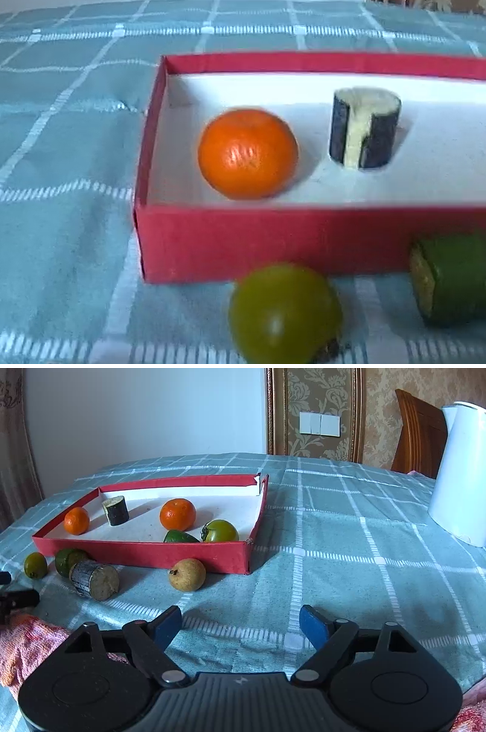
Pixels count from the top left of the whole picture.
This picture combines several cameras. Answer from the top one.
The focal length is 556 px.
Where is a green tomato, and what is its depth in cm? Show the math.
Pixel: (283, 319)
Opposite edges: (231, 334), (340, 304)
Size in the image = √((340 − 231)² + (334 − 304)²) = 113 px
Actual size ≈ 3.3 cm
Distance = focal length × actual size ÷ size in the image = 556 × 3.3 ÷ 113 = 16.2 cm
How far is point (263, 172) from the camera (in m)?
0.234
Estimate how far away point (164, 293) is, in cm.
20.2
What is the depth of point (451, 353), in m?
0.175
